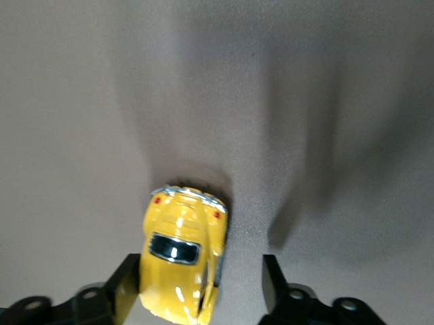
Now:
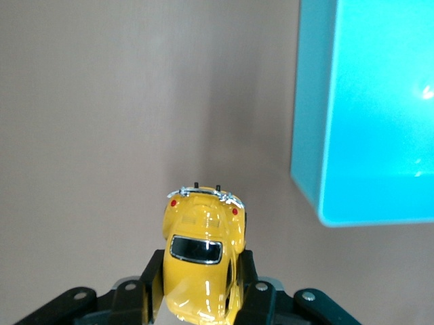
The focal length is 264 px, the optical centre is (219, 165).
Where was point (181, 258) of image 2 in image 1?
moved
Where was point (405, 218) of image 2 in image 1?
out of view
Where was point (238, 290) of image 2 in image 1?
moved
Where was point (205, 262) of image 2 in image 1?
moved
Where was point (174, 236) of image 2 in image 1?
moved
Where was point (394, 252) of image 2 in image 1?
out of view
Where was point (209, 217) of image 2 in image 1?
moved
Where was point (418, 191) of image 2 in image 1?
out of view
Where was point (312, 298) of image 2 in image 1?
on the gripper
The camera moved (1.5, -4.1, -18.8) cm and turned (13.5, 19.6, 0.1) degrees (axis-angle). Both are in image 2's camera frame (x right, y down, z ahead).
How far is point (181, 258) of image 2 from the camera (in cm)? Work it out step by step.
Match in image 1: it moved, so can't triangulate
Estimated depth ≈ 12.9 cm
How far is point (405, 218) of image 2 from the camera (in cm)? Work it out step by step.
Match in image 1: out of view, so can't triangulate
Estimated depth ≈ 22.0 cm
